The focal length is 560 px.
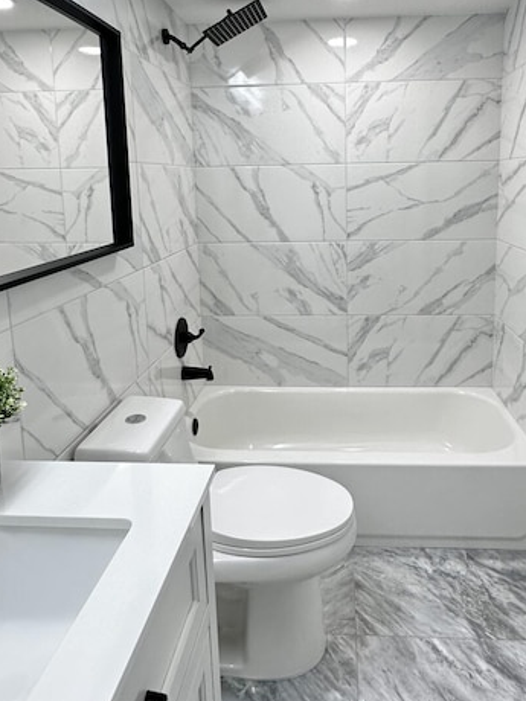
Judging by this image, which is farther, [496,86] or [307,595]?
[496,86]

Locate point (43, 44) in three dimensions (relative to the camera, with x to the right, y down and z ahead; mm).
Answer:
(-532, -746, 1291)

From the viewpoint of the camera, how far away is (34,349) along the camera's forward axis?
140 centimetres

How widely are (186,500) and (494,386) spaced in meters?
2.11

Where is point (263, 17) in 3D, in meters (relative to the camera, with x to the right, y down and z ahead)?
(0.00, -1.30, 1.98)

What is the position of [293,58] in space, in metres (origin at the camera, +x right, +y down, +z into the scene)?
(0.14, -1.37, 2.42)

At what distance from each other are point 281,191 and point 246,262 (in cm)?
40

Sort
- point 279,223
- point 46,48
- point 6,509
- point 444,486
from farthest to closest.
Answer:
point 279,223 → point 444,486 → point 46,48 → point 6,509

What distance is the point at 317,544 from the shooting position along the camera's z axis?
5.68 ft

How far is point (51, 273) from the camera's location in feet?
4.49

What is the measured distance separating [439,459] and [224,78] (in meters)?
1.94

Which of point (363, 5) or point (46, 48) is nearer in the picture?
point (46, 48)

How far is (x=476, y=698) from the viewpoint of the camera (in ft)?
5.74

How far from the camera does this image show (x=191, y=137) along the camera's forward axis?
2569mm

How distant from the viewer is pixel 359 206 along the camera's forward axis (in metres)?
2.59

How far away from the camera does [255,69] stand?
2448mm

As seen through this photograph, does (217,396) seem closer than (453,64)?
No

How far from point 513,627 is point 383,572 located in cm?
48

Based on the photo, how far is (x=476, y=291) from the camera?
265cm

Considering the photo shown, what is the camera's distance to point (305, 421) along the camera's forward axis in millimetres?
2928

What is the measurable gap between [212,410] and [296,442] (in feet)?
1.50

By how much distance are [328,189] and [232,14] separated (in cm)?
91

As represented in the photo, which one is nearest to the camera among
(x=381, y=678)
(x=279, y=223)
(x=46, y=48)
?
(x=46, y=48)
